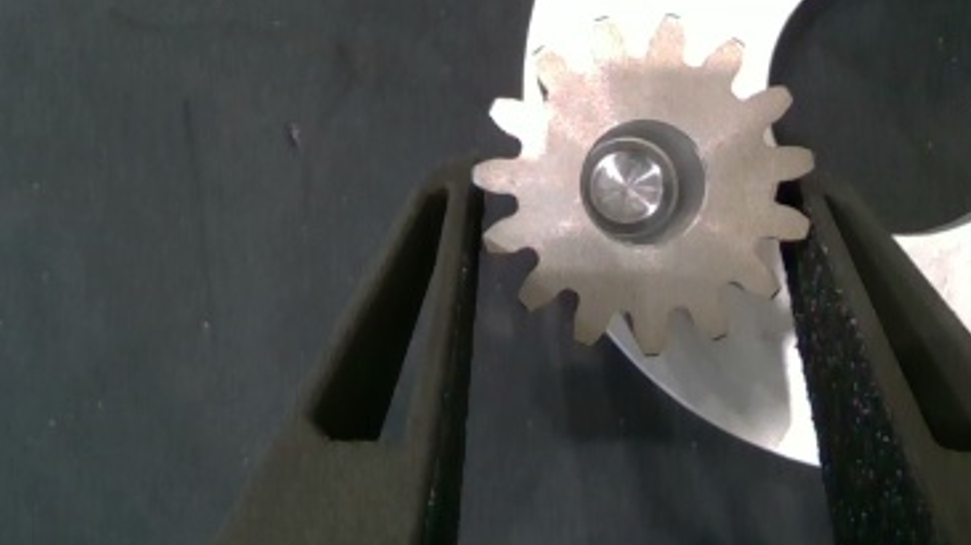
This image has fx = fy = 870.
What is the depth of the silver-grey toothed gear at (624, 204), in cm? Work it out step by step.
Physical span: about 3.7 cm
Edges: (525, 304), (734, 95)
Span in pixels = sqrt((734 - 525)^2 + (304 - 95)^2) = 296 px
Depth = focal length * physical span / span in pixels = 870 * 3.7 / 296 = 10.9 cm
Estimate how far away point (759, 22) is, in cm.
15.5
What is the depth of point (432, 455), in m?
0.075
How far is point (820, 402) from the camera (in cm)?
10.4
